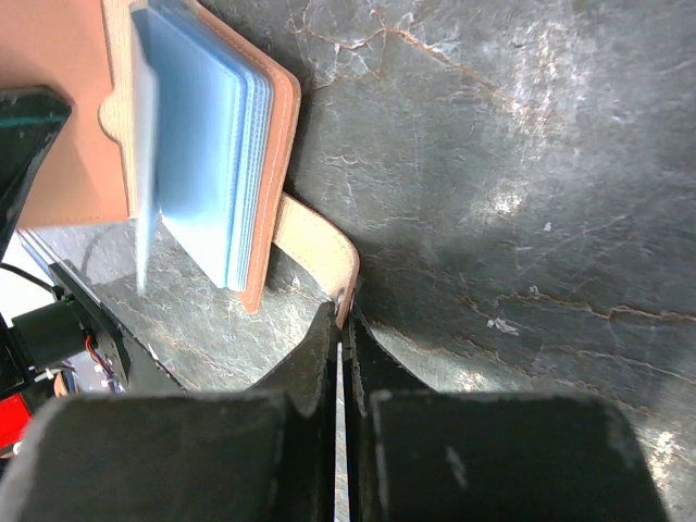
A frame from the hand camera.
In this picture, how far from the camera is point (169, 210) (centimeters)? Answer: 18.3 cm
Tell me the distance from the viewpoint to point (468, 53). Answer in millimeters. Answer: 93 mm
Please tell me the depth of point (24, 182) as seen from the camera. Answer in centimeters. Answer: 15.6 cm
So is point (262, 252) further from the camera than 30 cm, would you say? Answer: No
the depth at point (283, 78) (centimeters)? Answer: 12.2 cm
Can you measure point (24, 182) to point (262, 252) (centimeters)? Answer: 9.1 cm
